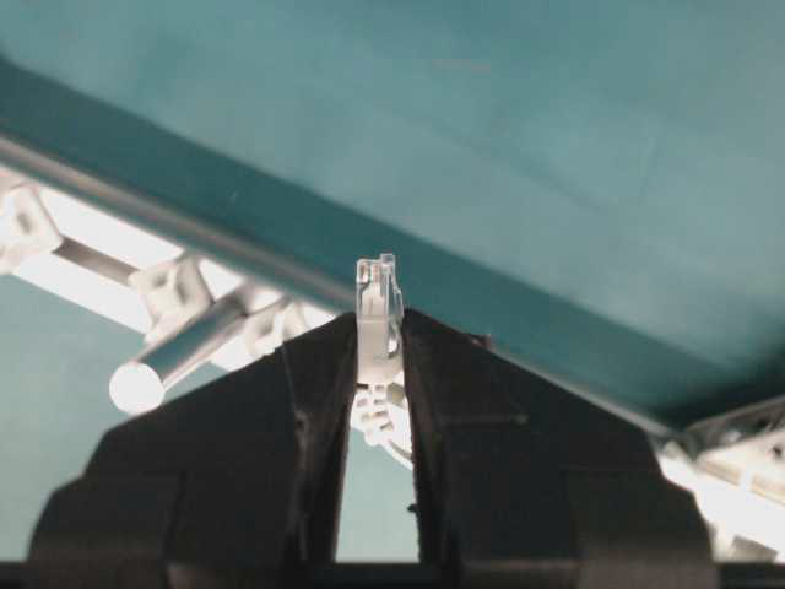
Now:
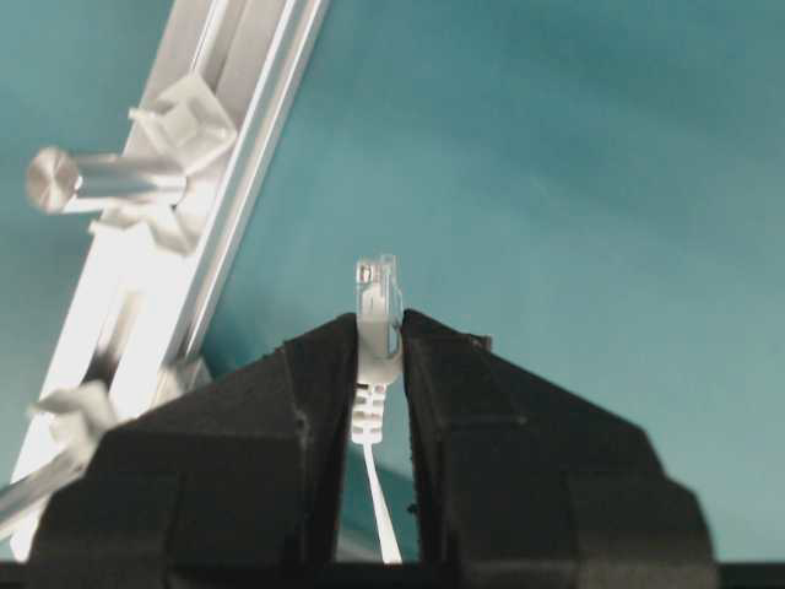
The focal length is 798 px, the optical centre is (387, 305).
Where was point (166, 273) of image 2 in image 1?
out of view
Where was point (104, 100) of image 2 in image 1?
out of view
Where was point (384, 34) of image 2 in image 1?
out of view
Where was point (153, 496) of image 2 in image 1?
on the gripper
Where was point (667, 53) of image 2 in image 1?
out of view
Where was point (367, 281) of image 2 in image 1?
moved
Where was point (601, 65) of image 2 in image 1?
out of view
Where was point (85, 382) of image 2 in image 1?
out of view
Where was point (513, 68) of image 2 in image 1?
out of view
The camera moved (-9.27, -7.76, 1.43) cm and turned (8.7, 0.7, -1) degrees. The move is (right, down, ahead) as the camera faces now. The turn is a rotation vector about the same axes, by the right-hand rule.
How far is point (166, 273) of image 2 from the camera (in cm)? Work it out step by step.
Match in image 1: out of view, so can't triangulate
Depth ≈ 20.8 cm
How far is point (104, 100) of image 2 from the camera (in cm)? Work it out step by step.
Match in image 1: out of view, so can't triangulate
Depth ≈ 24.1 cm
